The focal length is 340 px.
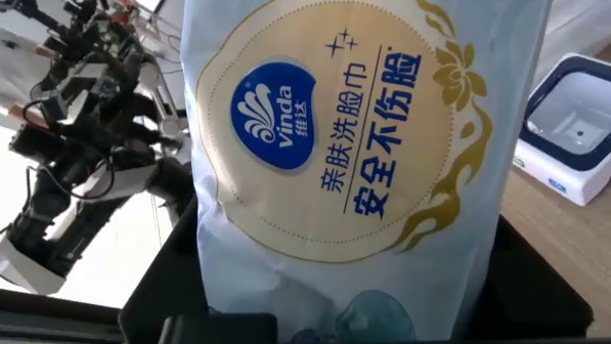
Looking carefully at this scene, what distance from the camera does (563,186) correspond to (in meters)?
0.331

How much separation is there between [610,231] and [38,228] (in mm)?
775

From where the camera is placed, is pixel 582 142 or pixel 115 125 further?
pixel 115 125

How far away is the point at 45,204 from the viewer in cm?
53.7

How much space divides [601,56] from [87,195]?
718mm

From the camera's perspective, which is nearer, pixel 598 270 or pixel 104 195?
pixel 598 270

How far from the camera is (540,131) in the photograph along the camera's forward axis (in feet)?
1.062

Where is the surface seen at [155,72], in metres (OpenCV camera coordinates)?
(-0.664, -0.442, 1.459)

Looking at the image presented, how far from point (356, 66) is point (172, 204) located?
65.6 centimetres

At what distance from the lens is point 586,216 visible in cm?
33.6

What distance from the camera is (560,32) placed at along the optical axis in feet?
1.096

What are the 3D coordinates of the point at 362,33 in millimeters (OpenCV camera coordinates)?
(11, -26, 64)

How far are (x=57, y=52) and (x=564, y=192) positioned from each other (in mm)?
1409

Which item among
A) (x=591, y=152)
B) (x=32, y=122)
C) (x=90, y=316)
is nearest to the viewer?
(x=591, y=152)

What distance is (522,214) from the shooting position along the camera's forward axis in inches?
14.56

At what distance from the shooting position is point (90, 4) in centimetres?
142.4

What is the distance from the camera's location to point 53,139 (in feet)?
1.694

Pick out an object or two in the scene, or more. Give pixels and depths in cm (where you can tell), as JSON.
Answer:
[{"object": "pack", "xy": [352, 161]}, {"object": "white scanner", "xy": [576, 130], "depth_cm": 31.0}]
